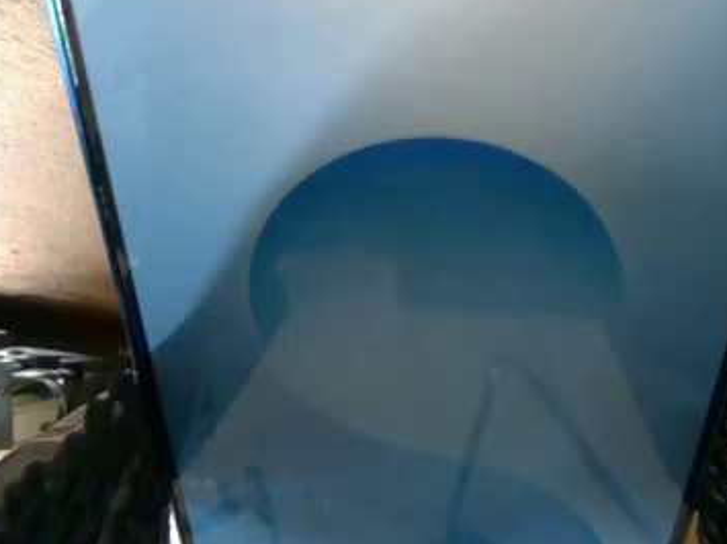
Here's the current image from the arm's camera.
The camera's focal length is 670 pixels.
1. From fingertips to the phone near (x=449, y=54), what's the distance?
(1) 6 centimetres
(2) 3 centimetres
(1) 6 centimetres
